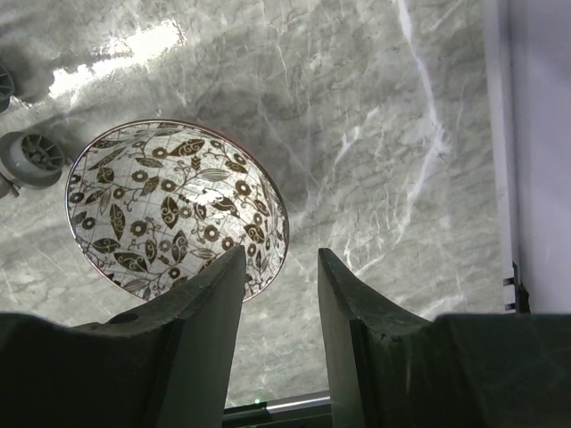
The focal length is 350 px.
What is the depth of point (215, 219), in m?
0.235
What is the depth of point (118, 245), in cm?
21.0
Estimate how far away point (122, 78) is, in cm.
20.3
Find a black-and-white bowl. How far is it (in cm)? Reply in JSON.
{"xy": [174, 207], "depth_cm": 23.1}
